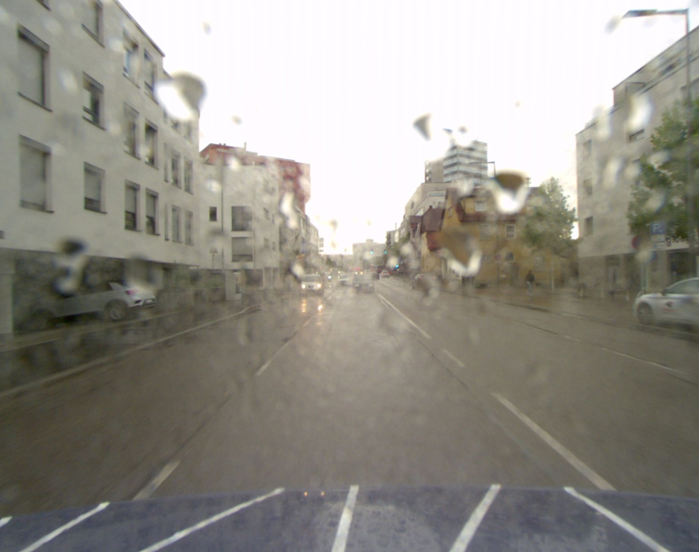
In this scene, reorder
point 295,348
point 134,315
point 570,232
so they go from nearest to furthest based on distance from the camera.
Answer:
point 295,348
point 134,315
point 570,232

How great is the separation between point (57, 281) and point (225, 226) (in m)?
20.9

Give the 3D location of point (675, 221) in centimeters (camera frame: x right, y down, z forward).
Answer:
(1339, -224, 1698)

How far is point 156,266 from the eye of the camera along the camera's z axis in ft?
65.7

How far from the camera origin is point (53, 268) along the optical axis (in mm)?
17406

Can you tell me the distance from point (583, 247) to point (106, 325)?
3362 cm

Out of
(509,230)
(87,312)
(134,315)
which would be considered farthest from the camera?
(509,230)

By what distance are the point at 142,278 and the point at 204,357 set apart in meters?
11.8

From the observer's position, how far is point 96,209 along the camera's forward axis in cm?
1393

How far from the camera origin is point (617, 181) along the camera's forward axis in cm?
2919

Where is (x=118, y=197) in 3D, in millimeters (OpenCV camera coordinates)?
(-8127, -2734, 14837)

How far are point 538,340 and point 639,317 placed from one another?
15.0 ft

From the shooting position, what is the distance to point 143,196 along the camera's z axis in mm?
16491

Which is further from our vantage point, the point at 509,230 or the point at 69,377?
the point at 509,230

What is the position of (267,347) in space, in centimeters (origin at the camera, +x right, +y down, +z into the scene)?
(-190, 165, 973)

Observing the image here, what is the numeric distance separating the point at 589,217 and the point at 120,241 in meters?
33.0

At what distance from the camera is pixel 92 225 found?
44.0 ft

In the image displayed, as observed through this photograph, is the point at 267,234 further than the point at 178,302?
Yes

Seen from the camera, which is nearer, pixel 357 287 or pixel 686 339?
pixel 686 339

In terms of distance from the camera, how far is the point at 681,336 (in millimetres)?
10580

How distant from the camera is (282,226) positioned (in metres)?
49.6

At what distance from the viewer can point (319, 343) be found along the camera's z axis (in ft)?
32.8

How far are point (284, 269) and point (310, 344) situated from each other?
38905mm
